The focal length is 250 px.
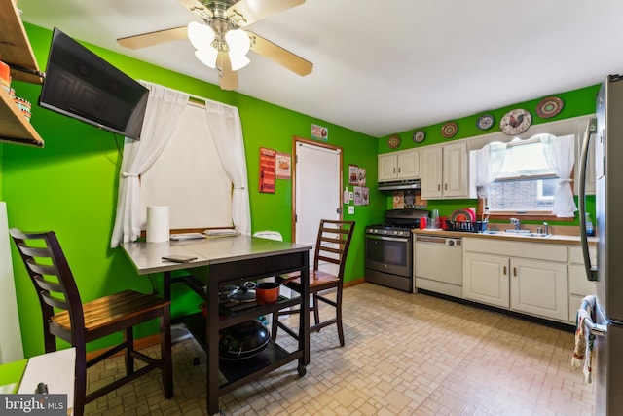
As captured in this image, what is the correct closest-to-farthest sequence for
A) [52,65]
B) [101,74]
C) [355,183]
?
[52,65] → [101,74] → [355,183]

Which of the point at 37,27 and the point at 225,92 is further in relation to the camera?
the point at 225,92

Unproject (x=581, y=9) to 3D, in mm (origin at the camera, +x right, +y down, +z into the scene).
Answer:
(1740, -1279, 1594)

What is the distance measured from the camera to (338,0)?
5.10ft

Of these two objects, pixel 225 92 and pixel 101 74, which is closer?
pixel 101 74

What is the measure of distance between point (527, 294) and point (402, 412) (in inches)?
82.5

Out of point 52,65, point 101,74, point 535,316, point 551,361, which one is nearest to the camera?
point 52,65

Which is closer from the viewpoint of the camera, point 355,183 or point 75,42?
point 75,42

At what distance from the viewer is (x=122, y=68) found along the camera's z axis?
2.11 metres

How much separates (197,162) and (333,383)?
7.42 feet

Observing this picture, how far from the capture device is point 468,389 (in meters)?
1.67

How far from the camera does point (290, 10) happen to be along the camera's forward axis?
1.64 m

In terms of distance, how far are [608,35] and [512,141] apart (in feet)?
4.50

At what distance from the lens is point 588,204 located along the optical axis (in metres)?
2.62

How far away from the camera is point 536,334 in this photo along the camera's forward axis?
2395mm

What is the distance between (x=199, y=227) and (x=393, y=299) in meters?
2.63

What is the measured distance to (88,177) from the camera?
6.45 ft

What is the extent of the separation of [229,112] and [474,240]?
3.20 m

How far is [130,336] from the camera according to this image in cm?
167

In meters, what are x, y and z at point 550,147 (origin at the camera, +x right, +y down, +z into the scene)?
(2.73, -0.69, 2.83)

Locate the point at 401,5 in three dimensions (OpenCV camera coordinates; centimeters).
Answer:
(58, -130, 159)

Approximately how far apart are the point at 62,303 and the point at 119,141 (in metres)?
1.41

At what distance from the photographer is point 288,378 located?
1776 millimetres
